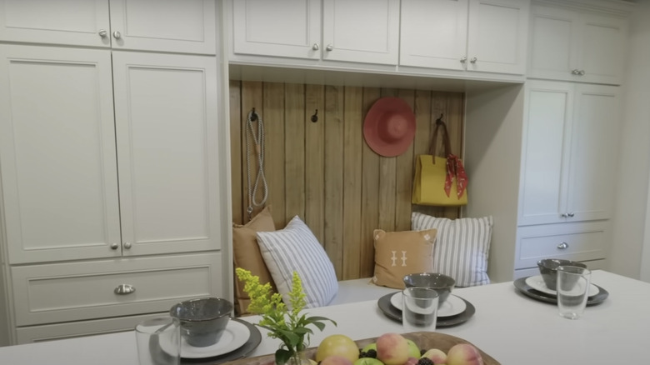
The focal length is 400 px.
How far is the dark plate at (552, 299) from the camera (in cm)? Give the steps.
Edges: (513, 284), (608, 295)
Physical size ≈ 31.0 cm
Apparent size = sqrt((608 - 513)^2 + (295 - 284)^2) = 96 px
Distance from the camera = focal length * physical size / apparent size = 400 * 31.0 / 96 = 129.2 cm
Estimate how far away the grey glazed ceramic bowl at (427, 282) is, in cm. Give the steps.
Edges: (405, 275), (446, 298)
Physical size ≈ 15.7 cm
Apparent size = sqrt((446 - 405)^2 + (298 - 275)^2) = 47 px
Distance from the camera = focal length * physical size / apparent size = 400 * 15.7 / 47 = 133.6 cm
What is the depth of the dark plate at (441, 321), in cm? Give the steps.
Edges: (377, 305), (475, 312)
Physical size ≈ 28.0 cm
Apparent size = sqrt((475 - 377)^2 + (312 - 305)^2) = 98 px
Distance from the camera = focal length * physical size / apparent size = 400 * 28.0 / 98 = 114.3 cm
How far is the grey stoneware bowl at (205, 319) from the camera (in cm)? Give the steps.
Edges: (169, 312), (232, 312)
Physical size ≈ 15.3 cm
Apparent size = 232 - 169 = 63 px
Distance from the camera = focal length * physical size / apparent size = 400 * 15.3 / 63 = 97.1 cm
